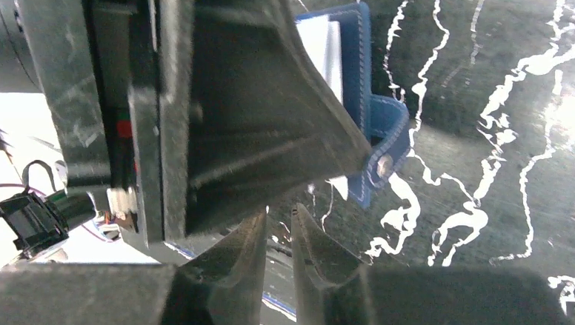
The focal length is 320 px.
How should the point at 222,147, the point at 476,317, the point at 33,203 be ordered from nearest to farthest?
1. the point at 476,317
2. the point at 222,147
3. the point at 33,203

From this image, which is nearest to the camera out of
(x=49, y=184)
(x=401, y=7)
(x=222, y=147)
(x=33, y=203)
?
(x=222, y=147)

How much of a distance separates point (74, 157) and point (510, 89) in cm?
19.6

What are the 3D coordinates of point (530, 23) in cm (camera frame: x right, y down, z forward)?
(11.6, -6.6, 15.4)

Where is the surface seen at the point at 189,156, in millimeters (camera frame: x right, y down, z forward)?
(-26, -2, 84)

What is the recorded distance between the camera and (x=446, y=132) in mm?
195

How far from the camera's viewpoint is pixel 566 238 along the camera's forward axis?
0.607 ft

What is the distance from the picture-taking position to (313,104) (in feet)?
0.312

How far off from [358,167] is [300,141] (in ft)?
0.107

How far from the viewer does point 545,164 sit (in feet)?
0.574

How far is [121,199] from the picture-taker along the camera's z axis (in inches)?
3.29

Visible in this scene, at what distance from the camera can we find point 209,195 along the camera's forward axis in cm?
9.8

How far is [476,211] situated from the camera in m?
0.205

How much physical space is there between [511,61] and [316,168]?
0.126 meters

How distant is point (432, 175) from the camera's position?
211 millimetres

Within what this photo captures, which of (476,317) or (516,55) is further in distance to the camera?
(516,55)

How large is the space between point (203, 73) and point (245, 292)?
0.050 meters

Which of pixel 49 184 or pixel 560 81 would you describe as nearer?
pixel 560 81

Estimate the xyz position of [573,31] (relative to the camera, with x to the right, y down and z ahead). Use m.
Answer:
(0.130, -0.060, 0.149)

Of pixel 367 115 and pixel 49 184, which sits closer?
pixel 367 115

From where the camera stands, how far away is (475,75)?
175 mm

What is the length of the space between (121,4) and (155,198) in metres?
0.043
